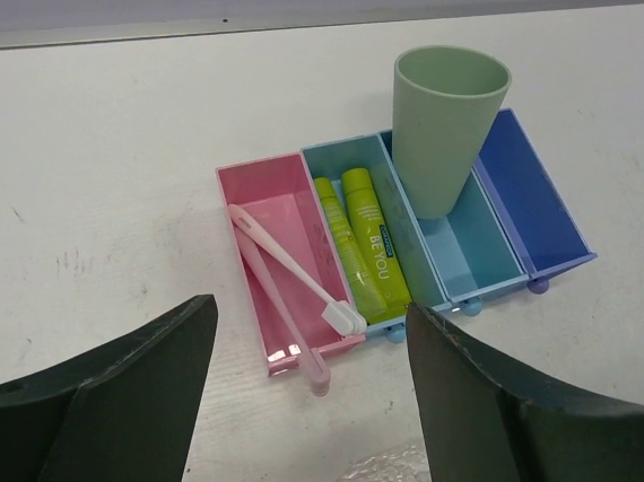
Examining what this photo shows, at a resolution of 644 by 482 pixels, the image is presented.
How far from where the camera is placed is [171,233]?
1.344 ft

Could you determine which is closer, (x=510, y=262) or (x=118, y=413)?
(x=118, y=413)

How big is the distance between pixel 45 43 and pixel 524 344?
1.888ft

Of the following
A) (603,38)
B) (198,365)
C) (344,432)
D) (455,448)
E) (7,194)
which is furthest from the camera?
(603,38)

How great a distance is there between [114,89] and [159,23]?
105mm

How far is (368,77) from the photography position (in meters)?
0.52

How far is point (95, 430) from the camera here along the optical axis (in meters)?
0.07

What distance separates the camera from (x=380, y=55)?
20.99 inches

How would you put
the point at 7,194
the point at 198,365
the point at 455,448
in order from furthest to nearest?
the point at 7,194 > the point at 198,365 > the point at 455,448

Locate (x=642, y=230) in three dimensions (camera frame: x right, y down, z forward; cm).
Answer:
(36.4, -1.2, 49.7)

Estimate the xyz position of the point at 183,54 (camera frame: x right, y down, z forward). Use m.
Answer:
(-0.151, -0.203, 0.490)

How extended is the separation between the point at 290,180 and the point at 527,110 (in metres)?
0.32

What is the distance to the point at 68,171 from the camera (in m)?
0.42

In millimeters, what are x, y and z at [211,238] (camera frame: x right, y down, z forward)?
(-102, -2, 413)

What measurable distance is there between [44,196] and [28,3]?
0.722ft

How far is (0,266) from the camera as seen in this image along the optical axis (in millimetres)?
375

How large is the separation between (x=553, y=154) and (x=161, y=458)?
541 mm

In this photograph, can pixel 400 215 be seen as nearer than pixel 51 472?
No

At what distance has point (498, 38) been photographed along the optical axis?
0.58 metres

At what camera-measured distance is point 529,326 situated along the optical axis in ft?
1.41

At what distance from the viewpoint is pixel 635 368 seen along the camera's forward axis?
43.0 centimetres

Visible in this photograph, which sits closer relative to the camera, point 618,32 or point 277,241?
point 277,241
